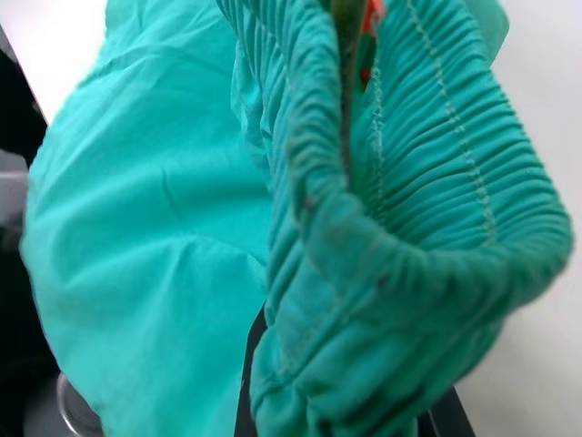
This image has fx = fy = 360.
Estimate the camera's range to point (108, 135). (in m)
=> Roughly 0.132 m.
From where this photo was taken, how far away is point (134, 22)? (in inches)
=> Roughly 6.3 in from the viewpoint.
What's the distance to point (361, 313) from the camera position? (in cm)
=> Close to 5.8 cm.
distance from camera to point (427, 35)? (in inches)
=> Roughly 2.7 in from the viewpoint.
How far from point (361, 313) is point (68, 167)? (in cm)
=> Roughly 12.4 cm in a straight line.
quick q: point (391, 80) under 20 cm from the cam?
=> yes
